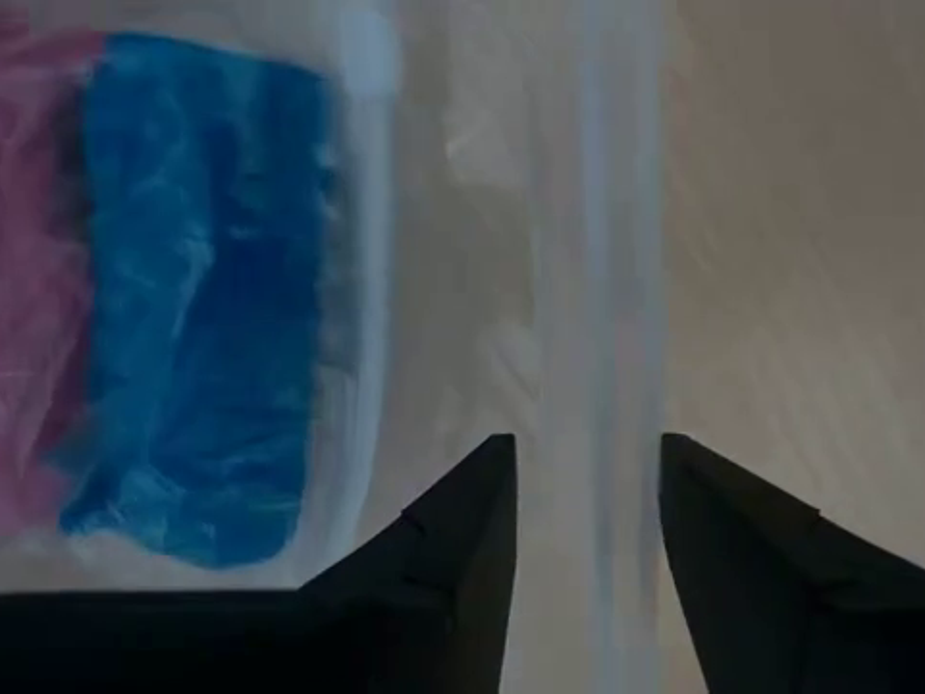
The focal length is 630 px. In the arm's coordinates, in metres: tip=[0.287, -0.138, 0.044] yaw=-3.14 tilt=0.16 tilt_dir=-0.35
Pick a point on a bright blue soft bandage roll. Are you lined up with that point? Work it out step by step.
Bright blue soft bandage roll: at (207, 118)
Where the gripper would land: (597, 371)
Offset right in the image ~ -0.077 m
Offset up in the image ~ 0.057 m
Image right, in the arm's axes = (cos(yaw), sin(yaw)) = (cos(-3.14), sin(-3.14)) = (-1.000, -0.002)
Image up, in the arm's axes = (-sin(yaw), cos(yaw)) = (0.002, -1.000)
Move = offset right * image right + offset up * image up = -0.077 * (-1.000, -0.002) + 0.057 * (0.002, -1.000) = (0.077, -0.057) m
New position = tip + move = (0.287, -0.138) + (0.077, -0.057) = (0.364, -0.195) m
Distance to move = sqrt(0.077**2 + (-0.057)**2) = 0.096 m
Lined up (within 0.02 m)? 0.096 >= 0.02, so no
